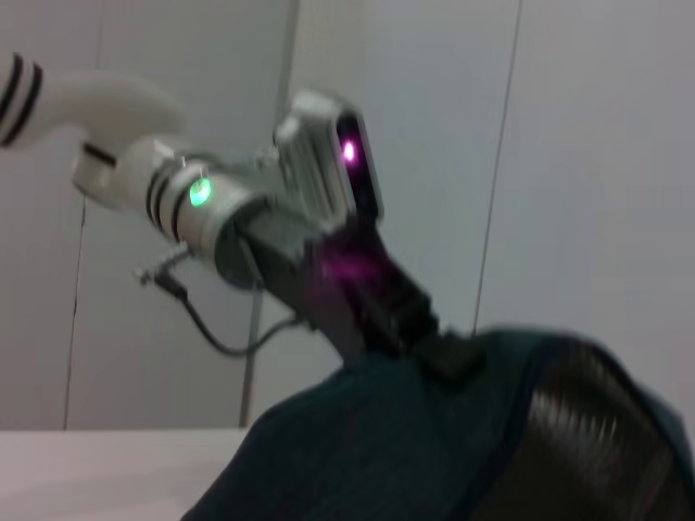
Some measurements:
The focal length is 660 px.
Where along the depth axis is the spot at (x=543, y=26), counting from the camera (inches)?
around 25.4 inches
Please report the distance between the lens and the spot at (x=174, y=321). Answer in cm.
around 138.9 centimetres
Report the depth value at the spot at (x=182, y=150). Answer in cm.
around 41.3 centimetres
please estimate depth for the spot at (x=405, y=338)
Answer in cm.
around 28.2 centimetres
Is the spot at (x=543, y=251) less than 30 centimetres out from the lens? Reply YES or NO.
NO
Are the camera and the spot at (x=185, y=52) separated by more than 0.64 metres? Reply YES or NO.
YES
